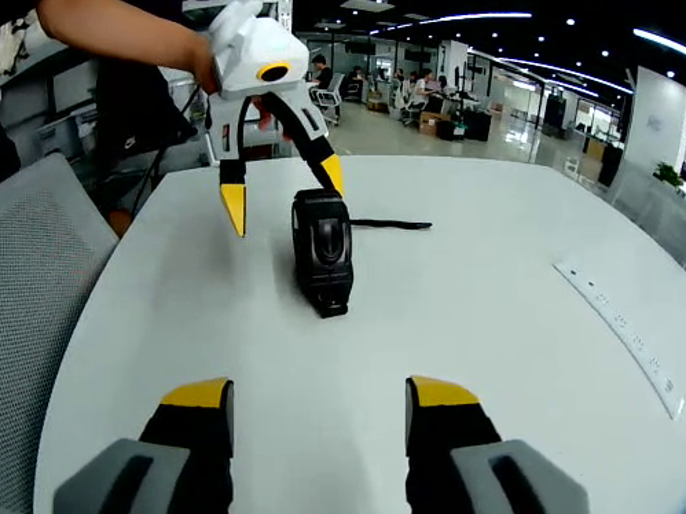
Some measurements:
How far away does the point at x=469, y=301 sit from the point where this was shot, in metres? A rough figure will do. 0.27 metres
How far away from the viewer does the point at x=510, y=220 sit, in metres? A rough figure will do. 0.43 metres
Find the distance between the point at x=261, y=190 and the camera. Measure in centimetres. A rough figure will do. 45 centimetres
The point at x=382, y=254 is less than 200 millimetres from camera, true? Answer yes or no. No
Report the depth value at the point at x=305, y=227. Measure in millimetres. 234 millimetres
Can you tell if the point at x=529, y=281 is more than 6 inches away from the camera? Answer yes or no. Yes
